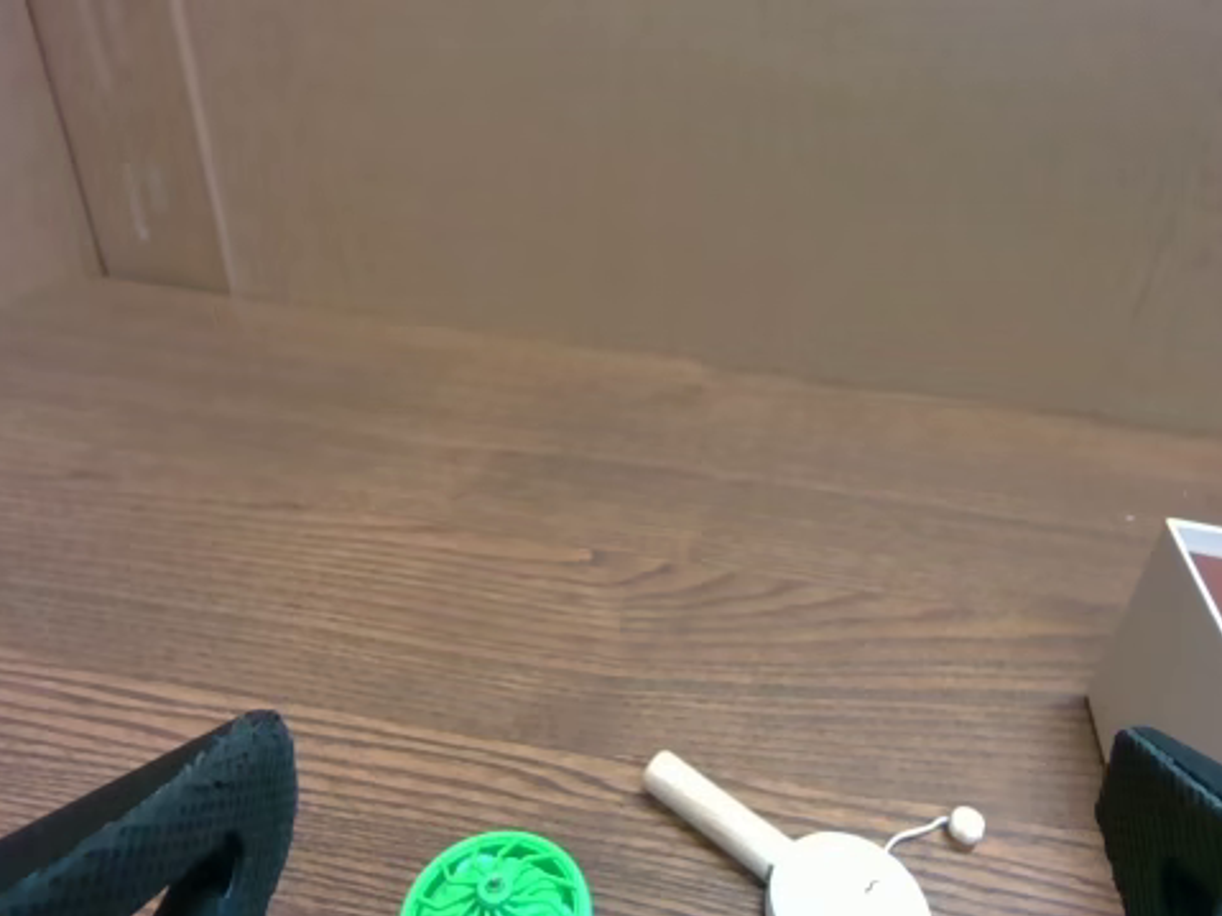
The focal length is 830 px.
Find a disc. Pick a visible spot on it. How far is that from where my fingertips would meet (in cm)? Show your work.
Where the fingertips would meet: pixel (696, 755), depth ≈ 9.5 cm
Disc: pixel (506, 876), depth ≈ 23.3 cm
Forward = object depth - fingertip depth = 23.3 - 9.5 = 13.8 cm
Right of the fingertips ≈ -5.5 cm
Down from the fingertips ≈ 8.3 cm
Distance = √(forward² + right² + down²) = √(13.8² + (-5.5)² + 8.3²) = 17.0 cm
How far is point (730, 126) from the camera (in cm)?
53.8
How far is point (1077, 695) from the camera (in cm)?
35.5
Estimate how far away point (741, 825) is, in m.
0.267
